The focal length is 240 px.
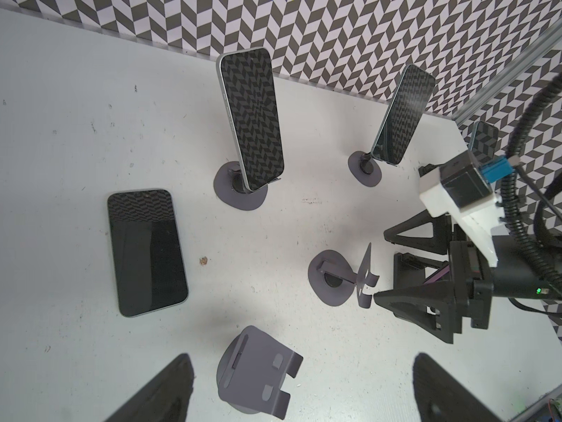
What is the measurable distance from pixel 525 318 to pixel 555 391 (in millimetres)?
141

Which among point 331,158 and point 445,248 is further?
point 331,158

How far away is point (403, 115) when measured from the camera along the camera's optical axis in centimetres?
42.0

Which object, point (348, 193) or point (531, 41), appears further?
point (531, 41)

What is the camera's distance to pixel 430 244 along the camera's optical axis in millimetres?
294

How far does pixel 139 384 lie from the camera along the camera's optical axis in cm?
25.1

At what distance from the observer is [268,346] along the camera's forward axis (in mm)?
226

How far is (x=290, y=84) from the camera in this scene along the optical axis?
54.7 centimetres

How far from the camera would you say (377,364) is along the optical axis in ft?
1.09

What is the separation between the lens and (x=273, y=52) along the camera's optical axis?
0.54 metres

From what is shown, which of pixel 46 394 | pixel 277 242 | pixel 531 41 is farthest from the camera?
pixel 531 41

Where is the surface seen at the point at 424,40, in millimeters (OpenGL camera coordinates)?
(336, 370, -555)

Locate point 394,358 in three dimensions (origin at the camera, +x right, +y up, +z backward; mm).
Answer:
(181, -219, -346)

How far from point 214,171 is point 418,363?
1.190 feet

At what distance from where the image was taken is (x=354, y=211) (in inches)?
17.72

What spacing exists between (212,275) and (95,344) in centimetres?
13.3

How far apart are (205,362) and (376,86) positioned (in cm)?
70.3

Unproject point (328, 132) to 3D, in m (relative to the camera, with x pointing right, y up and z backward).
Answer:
(0.110, 0.158, -0.522)

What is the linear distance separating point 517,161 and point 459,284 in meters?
0.10

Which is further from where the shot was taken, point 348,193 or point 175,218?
point 348,193

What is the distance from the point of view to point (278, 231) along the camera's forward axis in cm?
37.9

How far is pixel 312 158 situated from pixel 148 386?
0.44m

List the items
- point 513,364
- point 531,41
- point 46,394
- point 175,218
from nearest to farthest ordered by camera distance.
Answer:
point 46,394
point 175,218
point 513,364
point 531,41
